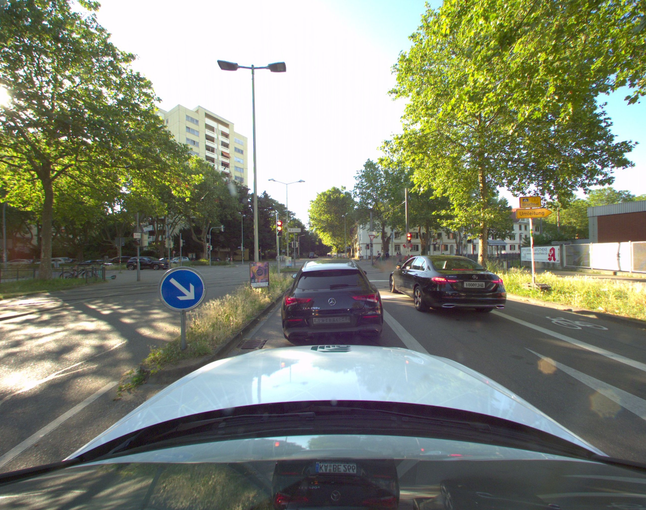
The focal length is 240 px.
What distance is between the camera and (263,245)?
59.3m

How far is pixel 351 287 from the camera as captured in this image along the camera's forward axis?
3.79m

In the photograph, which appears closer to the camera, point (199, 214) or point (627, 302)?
point (627, 302)

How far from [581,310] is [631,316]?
91 cm

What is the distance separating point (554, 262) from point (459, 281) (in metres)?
19.4

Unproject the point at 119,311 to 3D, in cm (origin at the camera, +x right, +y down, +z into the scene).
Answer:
(-632, 174, 735)

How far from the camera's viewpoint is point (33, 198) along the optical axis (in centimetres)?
1634

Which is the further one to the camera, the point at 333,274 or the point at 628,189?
the point at 628,189

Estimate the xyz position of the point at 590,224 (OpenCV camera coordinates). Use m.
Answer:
(22.32, -2.40, 20.55)

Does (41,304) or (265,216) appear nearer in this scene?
(41,304)

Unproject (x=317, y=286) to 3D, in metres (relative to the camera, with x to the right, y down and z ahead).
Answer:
(-0.16, 0.53, 3.85)

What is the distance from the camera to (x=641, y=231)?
18.2 meters

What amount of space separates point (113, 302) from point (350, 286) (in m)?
9.74

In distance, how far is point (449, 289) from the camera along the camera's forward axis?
5.30m

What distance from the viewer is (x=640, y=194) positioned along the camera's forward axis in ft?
237

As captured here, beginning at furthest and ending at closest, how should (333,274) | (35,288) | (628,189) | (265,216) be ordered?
1. (628,189)
2. (265,216)
3. (35,288)
4. (333,274)

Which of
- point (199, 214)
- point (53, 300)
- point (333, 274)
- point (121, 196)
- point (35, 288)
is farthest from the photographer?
point (199, 214)

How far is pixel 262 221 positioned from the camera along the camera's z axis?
56798mm

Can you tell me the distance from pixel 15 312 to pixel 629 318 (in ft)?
52.5

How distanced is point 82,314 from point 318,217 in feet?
201

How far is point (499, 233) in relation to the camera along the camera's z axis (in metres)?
49.5

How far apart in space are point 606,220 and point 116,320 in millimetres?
31614

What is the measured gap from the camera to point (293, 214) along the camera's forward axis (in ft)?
222
